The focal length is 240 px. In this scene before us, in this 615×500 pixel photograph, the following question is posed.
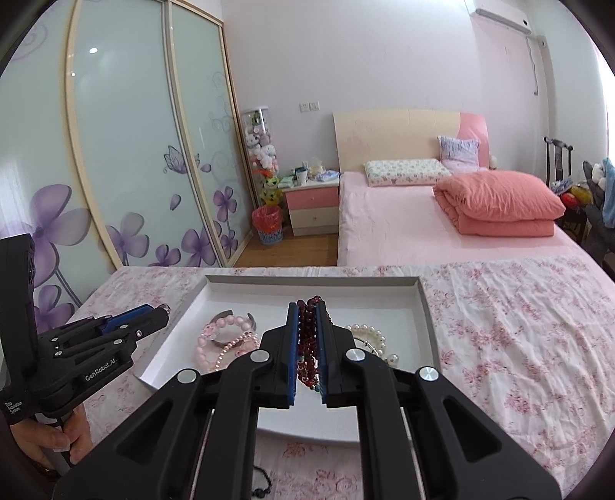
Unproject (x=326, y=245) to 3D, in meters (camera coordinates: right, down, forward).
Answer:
(0.154, -0.033, 1.913)

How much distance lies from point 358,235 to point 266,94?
1.651 meters

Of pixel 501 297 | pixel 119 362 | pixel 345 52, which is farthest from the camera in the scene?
pixel 345 52

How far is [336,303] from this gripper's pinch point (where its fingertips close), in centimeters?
19.1

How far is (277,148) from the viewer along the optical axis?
2.071 meters

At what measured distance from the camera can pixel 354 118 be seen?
1.781 meters

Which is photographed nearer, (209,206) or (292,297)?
(292,297)

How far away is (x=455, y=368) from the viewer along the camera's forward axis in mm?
194

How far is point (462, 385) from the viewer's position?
0.174 m

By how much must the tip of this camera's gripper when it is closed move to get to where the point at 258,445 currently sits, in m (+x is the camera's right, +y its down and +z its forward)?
(-0.046, 0.145, 0.032)

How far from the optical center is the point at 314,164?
6.590 feet

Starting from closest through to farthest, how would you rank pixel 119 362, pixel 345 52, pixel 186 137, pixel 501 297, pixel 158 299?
pixel 119 362, pixel 501 297, pixel 158 299, pixel 186 137, pixel 345 52

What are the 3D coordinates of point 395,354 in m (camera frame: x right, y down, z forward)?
(0.091, 0.108, 0.217)

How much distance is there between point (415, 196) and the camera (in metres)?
1.393

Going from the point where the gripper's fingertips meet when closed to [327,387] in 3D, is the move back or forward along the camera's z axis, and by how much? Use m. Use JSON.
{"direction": "back", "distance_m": 0.063}

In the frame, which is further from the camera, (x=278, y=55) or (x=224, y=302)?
(x=278, y=55)

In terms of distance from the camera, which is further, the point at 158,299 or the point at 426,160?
the point at 426,160

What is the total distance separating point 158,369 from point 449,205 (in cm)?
139.7

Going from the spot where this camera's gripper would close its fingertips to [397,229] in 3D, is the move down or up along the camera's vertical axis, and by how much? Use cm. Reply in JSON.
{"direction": "up", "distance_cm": 13.2}

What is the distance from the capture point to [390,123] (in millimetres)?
1743

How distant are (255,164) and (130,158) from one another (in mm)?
1221

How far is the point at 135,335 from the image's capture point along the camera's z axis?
135mm

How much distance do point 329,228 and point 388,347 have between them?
1809 mm

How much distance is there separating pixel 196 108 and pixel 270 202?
1.074m

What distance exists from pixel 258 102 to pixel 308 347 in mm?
2290

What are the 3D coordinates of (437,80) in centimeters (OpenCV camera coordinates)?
(118.0, -152.6, 148.1)

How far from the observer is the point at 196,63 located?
123.8 cm
